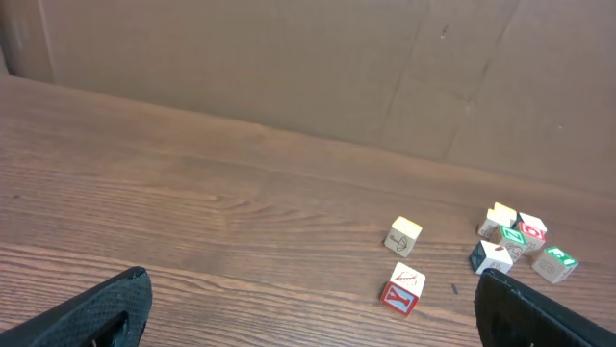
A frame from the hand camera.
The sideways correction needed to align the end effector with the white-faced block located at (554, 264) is twenty-nine centimetres to the right.
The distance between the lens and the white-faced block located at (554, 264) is thirty-seven centimetres.
